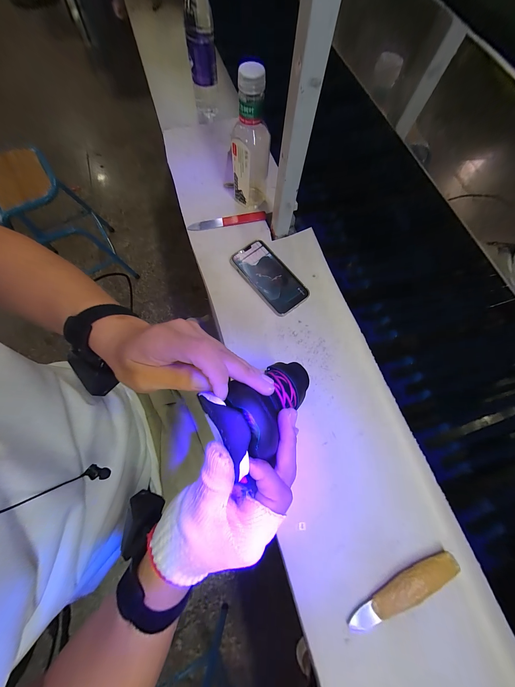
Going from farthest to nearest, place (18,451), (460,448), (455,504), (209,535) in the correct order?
(460,448) → (455,504) → (18,451) → (209,535)

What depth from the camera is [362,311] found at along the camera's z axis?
0.528 m

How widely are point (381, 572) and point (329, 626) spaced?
0.094 metres

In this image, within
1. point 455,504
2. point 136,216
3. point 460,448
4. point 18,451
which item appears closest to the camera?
point 18,451

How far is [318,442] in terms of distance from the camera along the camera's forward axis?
0.376m

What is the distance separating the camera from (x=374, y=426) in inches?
15.27

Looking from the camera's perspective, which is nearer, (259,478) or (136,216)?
(259,478)

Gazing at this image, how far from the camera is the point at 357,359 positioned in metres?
0.421

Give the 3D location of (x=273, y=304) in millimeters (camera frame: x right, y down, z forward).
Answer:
(31, -74, 441)

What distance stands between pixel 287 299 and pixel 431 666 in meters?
0.546

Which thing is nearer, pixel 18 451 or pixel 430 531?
pixel 18 451

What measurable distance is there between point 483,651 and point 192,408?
533 mm

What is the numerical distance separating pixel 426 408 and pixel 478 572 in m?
0.240

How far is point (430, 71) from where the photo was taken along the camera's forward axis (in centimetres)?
29.4

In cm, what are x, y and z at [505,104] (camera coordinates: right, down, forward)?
(49.9, -48.1, 46.7)

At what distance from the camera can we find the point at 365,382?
0.404 m

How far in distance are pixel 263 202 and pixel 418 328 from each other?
1.471 ft

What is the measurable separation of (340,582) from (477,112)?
0.889 meters

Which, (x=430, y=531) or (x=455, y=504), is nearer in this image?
(x=430, y=531)

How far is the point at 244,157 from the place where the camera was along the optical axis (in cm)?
42.1

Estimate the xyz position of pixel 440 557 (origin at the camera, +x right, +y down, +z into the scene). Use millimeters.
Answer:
(253, 297, 322)

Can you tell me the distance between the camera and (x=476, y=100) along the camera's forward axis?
45.5 centimetres

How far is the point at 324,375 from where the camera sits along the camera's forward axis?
0.409 m
